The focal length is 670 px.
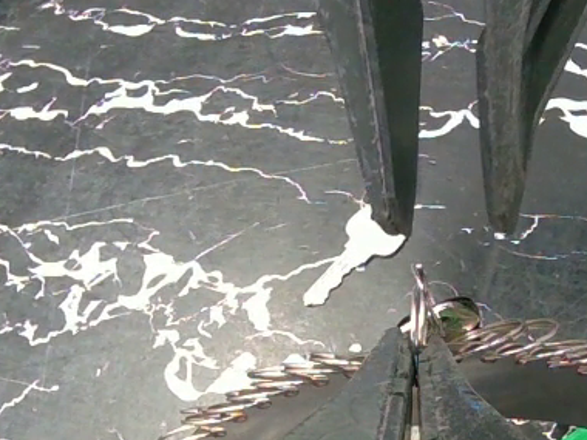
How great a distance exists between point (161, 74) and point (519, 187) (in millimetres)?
277

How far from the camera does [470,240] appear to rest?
0.860 ft

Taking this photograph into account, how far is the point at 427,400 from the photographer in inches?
3.98

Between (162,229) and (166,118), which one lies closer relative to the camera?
(162,229)

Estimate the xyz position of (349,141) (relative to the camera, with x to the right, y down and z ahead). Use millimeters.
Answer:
(27, -36, 312)

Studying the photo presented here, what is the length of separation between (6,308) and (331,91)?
17.4 centimetres

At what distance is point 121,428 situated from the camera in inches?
10.22

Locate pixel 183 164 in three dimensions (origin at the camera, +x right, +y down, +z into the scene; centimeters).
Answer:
(-5.0, -2.6, 33.3)

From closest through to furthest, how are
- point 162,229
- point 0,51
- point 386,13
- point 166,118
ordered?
point 386,13 < point 162,229 < point 166,118 < point 0,51

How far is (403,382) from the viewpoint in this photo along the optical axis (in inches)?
4.25

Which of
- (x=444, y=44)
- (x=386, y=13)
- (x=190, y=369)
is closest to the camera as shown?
(x=386, y=13)

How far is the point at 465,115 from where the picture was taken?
30.2 centimetres

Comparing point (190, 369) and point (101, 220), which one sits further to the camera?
point (101, 220)

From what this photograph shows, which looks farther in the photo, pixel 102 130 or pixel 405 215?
pixel 102 130

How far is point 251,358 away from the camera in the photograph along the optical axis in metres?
0.26

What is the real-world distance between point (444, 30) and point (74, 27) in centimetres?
21.8

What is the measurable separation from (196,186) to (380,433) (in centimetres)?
24.7

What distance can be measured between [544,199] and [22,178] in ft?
0.82

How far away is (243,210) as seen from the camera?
30.5 centimetres

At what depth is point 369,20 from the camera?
132 mm

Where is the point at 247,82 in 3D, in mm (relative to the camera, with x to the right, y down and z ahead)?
(-21, -69, 356)

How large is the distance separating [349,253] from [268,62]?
0.13m

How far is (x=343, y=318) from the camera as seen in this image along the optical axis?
0.26 metres
